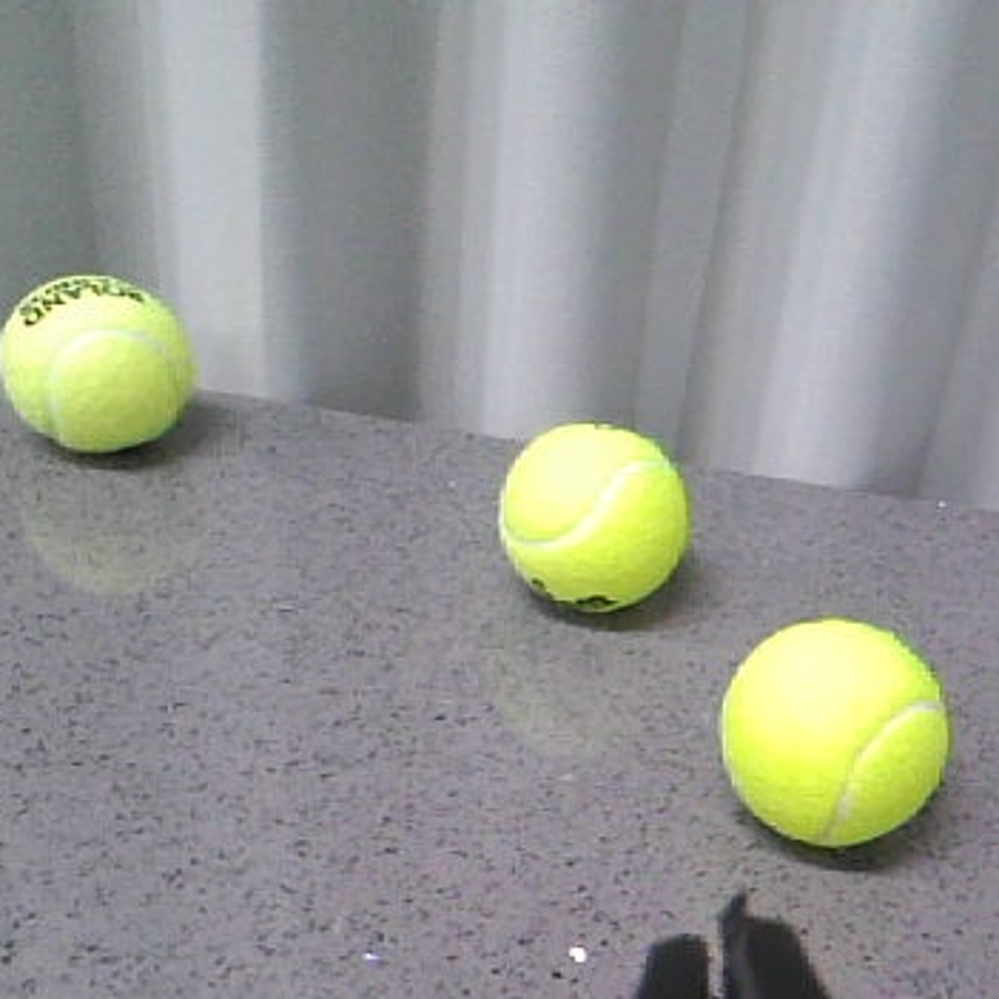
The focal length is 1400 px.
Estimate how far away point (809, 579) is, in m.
0.56
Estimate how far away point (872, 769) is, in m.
0.39
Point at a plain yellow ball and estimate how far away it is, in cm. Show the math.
Location: (832, 710)
Edge pixels: (721, 732), (949, 732)
Size in the image = 949 − 721 = 228 px
True size ≈ 6.6 cm
Distance = focal length × true size / size in the image = 1400 × 6.6 / 228 = 40.5 cm
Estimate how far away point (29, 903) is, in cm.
35.9
